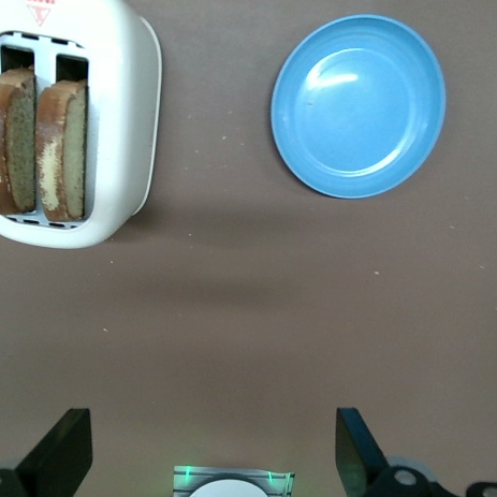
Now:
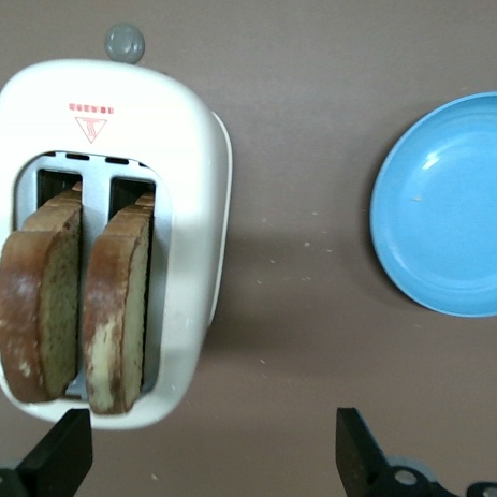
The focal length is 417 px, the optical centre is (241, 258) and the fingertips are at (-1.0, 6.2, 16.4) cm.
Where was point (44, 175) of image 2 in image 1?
[6, 54]
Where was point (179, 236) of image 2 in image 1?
[107, 101]
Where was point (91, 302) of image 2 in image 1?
[41, 129]
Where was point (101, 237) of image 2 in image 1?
[47, 88]
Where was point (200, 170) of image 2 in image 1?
[120, 51]
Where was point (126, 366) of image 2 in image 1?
[67, 181]
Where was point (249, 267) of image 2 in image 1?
[178, 156]
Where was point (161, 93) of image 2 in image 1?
out of view
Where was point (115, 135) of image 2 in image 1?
[57, 21]
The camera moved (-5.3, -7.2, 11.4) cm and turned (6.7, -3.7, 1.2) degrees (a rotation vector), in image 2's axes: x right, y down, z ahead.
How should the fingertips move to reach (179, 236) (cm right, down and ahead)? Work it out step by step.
Match in image 1: (107, 101)
Lens distortion: small
Without the rotation = (107, 101) rotated by (-6.7, 3.7, -1.2) degrees = (138, 159)
Shift in y = 159 - 236 = -77 px
Pixels from centre = 159 - 258 = -99 px
Depth = (focal length × move down - pixels from centre × move ahead) / shift = (417 × (-7.2) - (-99) × 11.4) / (-77) = (-3002.4 - (-1128.6)) / (-77) = -1873.8 / (-77) = 24.3 cm
Right of the camera = (x - centre x) × depth / focal length = (179 - 241) × 24.3 / 417 = -3.6 cm
Down from the camera = (y - centre y) × depth / focal length = (236 - 258) × 24.3 / 417 = -1.3 cm
From the fingertips = (right, down, depth) - fingertips = (-3.6, -1.3, 24.3) - (-1.0, 6.2, 16.4) = (-2.6, -7.5, 7.9) cm
Between the fingers? no
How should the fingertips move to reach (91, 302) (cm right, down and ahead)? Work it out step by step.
Match in image 1: (41, 129)
Lens distortion: small
Without the rotation = (41, 129) rotated by (-6.7, 3.7, -1.2) degrees = (76, 187)
Shift in y = 187 - 302 = -115 px
Pixels from centre = 187 - 258 = -71 px
Depth = (focal length × move down - pixels from centre × move ahead) / shift = (417 × (-7.2) - (-71) × 11.4) / (-115) = (-3002.4 - (-809.4)) / (-115) = -2193 / (-115) = 19.1 cm
Right of the camera = (x - centre x) × depth / focal length = (91 - 241) × 19.1 / 417 = -6.9 cm
Down from the camera = (y - centre y) × depth / focal length = (302 - 258) × 19.1 / 417 = 2.0 cm
From the fingertips = (right, down, depth) - fingertips = (-6.9, 2.0, 19.1) - (-1.0, 6.2, 16.4) = (-5.9, -4.2, 2.7) cm
Between the fingers? no
